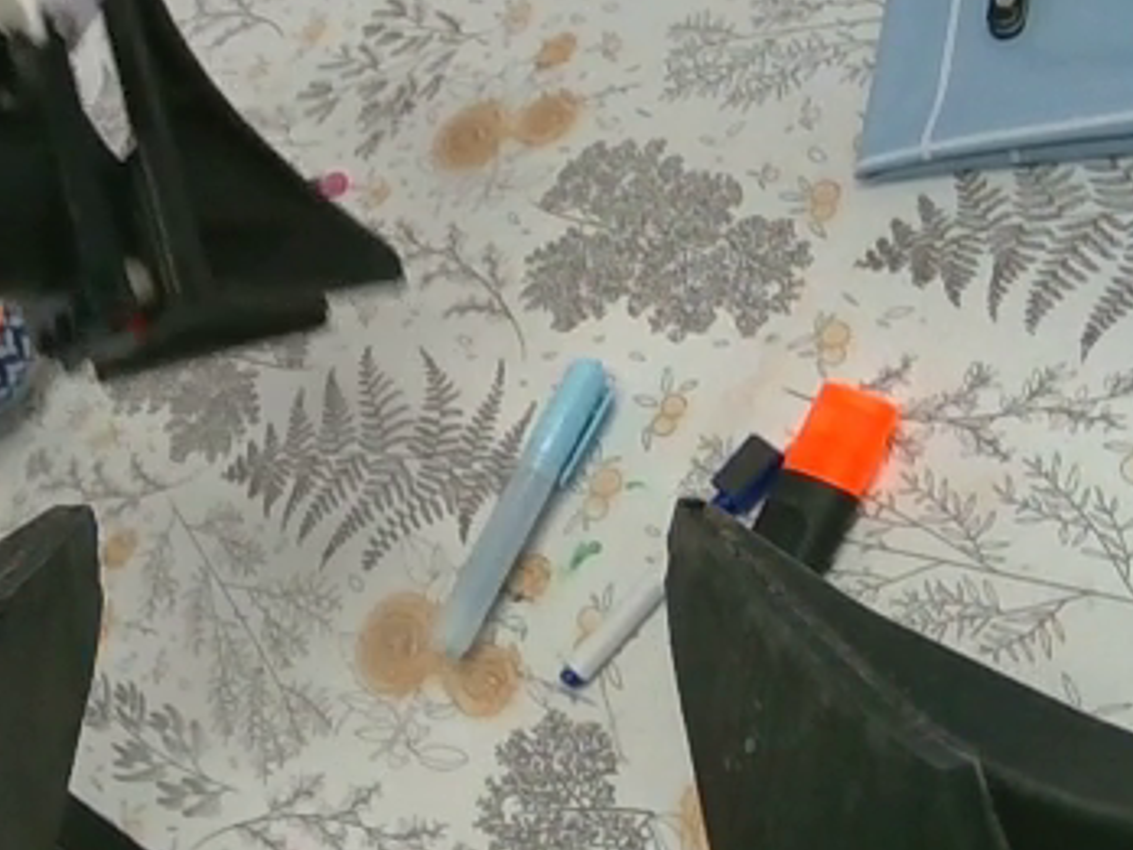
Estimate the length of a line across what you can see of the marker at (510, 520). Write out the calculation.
True size ≈ 11.6 cm
Opposite edges: (437, 642), (603, 369)
Size in the image = √((603 − 437)² + (642 − 369)²) = 320 px
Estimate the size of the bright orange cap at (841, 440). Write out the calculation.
True size ≈ 3.1 cm
Opposite edges: (827, 479), (861, 391)
Size in the image = √((861 − 827)² + (479 − 391)²) = 94 px
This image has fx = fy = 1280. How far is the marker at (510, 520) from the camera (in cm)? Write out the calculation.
Depth = focal length × true size ÷ size in the image = 1280 × 11.6 ÷ 320 = 46.4 cm
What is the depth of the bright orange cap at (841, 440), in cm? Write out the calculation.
Depth = focal length × true size ÷ size in the image = 1280 × 3.1 ÷ 94 = 42.2 cm
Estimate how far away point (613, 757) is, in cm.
41.1
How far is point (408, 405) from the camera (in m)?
0.532
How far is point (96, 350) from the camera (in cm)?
37.0
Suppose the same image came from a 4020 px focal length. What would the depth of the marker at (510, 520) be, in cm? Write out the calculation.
Depth = focal length × true size ÷ size in the image = 4020 × 11.6 ÷ 320 = 145.7 cm
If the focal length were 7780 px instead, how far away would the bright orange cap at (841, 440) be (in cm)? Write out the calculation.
Depth = focal length × true size ÷ size in the image = 7780 × 3.1 ÷ 94 = 256.6 cm
